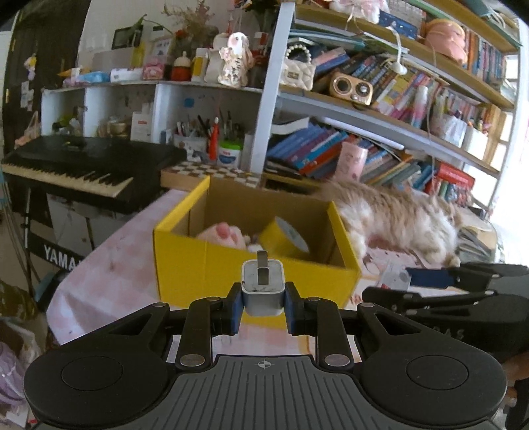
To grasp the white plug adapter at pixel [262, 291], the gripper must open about 2 centimetres.
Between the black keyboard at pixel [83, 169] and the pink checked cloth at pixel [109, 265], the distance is 49 centimetres.
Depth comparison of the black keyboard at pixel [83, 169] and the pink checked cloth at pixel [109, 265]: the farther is the black keyboard.
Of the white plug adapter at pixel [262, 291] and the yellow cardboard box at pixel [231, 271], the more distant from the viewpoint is the yellow cardboard box.
